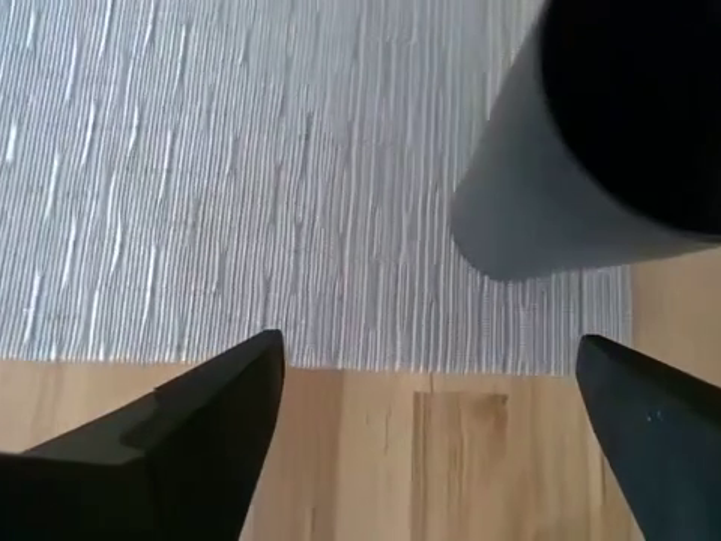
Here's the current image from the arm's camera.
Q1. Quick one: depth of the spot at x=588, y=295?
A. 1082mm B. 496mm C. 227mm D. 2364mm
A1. C

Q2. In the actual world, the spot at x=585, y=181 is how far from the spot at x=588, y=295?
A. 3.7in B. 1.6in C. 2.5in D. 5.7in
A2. D

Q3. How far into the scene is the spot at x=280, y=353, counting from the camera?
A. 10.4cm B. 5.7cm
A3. A

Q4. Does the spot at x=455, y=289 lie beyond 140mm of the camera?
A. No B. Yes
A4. B

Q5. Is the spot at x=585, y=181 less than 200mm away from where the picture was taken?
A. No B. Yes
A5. B

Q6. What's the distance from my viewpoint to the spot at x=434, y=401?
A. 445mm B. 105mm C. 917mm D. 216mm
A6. D

